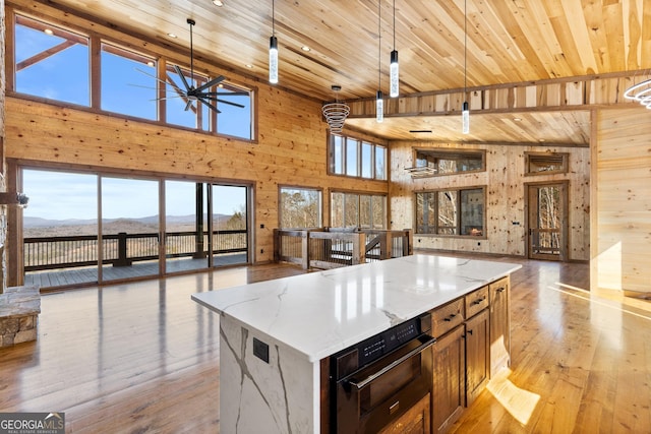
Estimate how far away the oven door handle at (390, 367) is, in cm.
126.6
